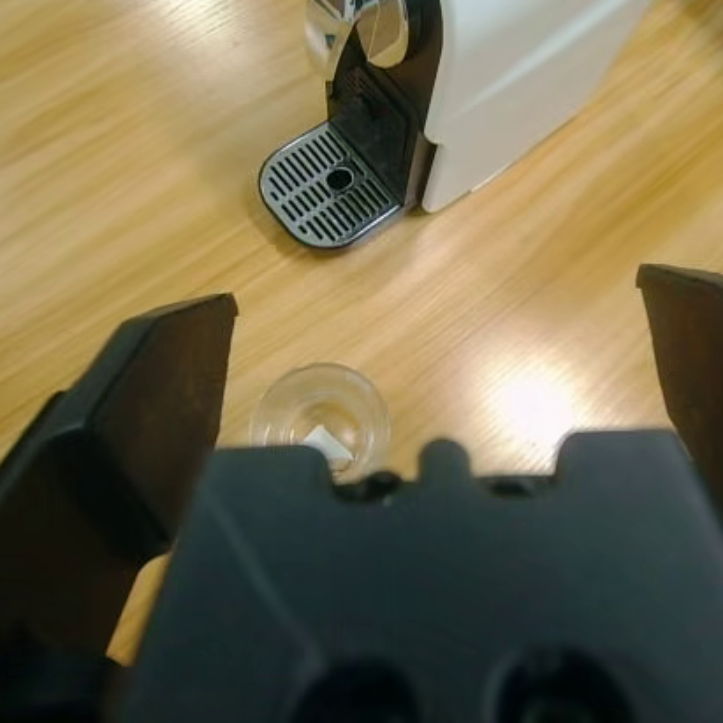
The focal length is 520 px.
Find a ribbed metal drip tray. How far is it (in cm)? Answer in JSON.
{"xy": [321, 190], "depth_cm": 36.1}
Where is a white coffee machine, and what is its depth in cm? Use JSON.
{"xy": [474, 2], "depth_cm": 22.1}
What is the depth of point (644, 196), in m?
0.436
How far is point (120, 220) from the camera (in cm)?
35.8
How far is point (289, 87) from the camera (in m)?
0.405
